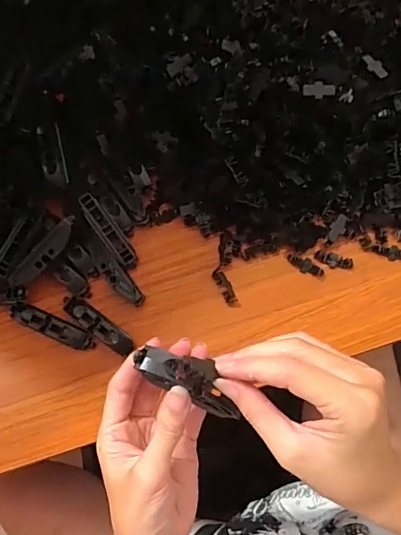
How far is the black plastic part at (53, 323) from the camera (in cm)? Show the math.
Edges: (9, 306), (95, 347)
Actual size ~ 8.5 cm
Size in the image = sqrt((95 - 9)**2 + (347 - 306)**2) = 95 px
Focal length ~ 450 px
Depth = focal length * actual size / size in the image = 450 * 8.5 / 95 = 40.3 cm
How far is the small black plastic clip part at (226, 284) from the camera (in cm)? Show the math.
Edges: (215, 269), (236, 306)
Actual size ~ 3.9 cm
Size in the image = sqrt((236 - 215)**2 + (306 - 269)**2) = 43 px
Depth = focal length * actual size / size in the image = 450 * 3.9 / 43 = 40.8 cm
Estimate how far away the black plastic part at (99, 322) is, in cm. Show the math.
Edges: (65, 298), (132, 352)
Actual size ~ 7.6 cm
Size in the image = sqrt((132 - 65)**2 + (352 - 298)**2) = 86 px
Depth = focal length * actual size / size in the image = 450 * 7.6 / 86 = 39.8 cm
